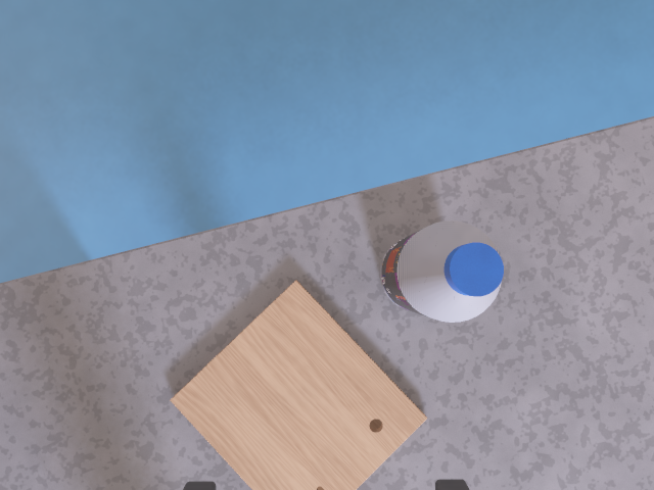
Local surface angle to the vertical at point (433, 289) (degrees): 30
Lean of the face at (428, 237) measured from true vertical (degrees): 30
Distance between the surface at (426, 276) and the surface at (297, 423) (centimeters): 20.2
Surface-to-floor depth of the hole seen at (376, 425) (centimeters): 1.0
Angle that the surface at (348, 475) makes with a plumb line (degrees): 90
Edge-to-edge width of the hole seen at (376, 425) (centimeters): 1.2
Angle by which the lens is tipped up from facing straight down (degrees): 4
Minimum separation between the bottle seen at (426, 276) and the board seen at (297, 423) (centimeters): 4.9
